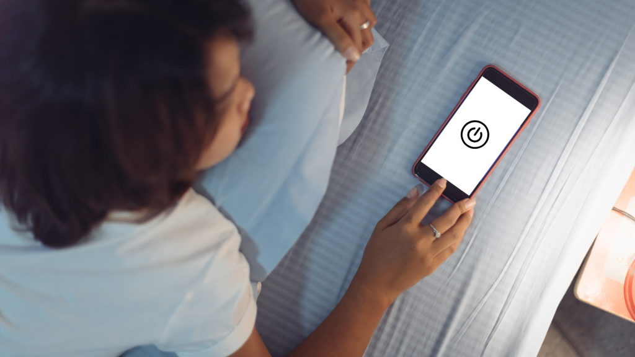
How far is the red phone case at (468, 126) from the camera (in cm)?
61.7
